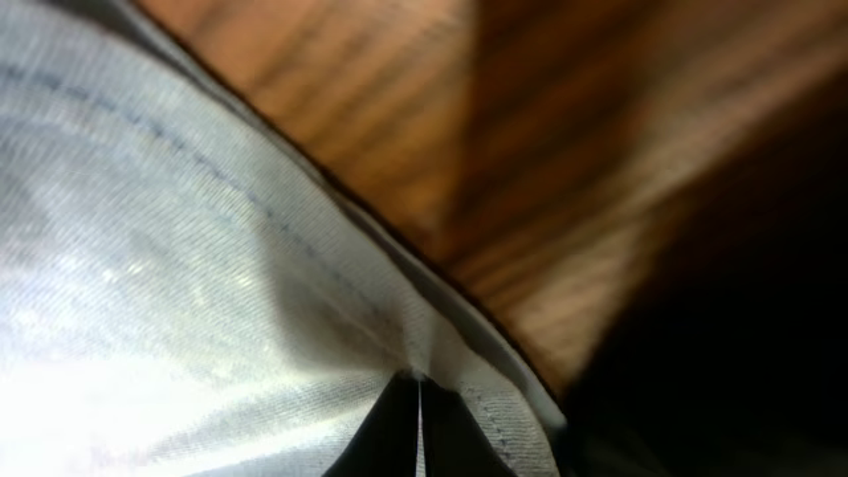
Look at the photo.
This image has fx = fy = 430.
To aim the arm at the grey cloth located at (216, 319), jog it 42 millimeters to the left and 18 millimeters up.
The z-distance from the camera to the grey cloth located at (216, 319) is 89 millimeters.
